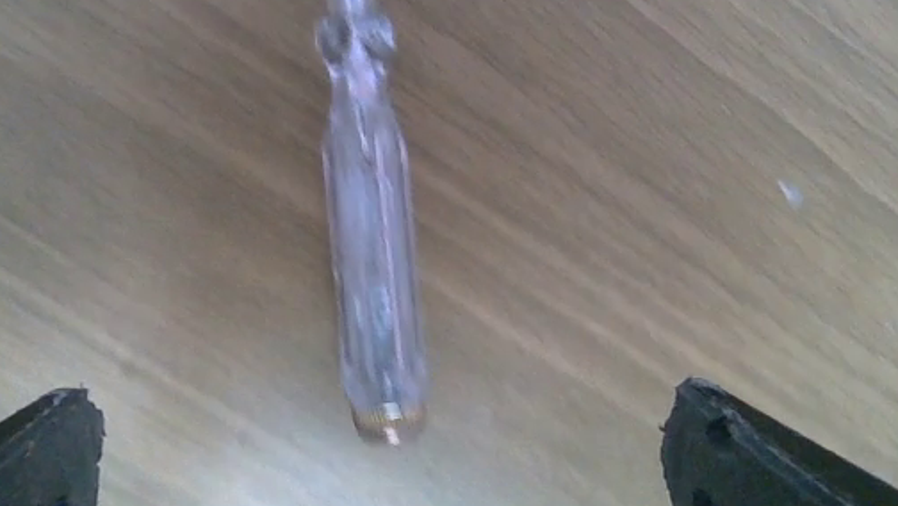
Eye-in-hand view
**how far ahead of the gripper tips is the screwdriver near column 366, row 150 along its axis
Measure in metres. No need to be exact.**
Looks like 0.05 metres.

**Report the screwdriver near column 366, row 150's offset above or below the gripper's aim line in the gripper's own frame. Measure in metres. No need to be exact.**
It's 0.02 metres up.

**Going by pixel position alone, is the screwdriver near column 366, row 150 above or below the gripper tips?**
In the photo, the screwdriver near column 366, row 150 is above the gripper tips.

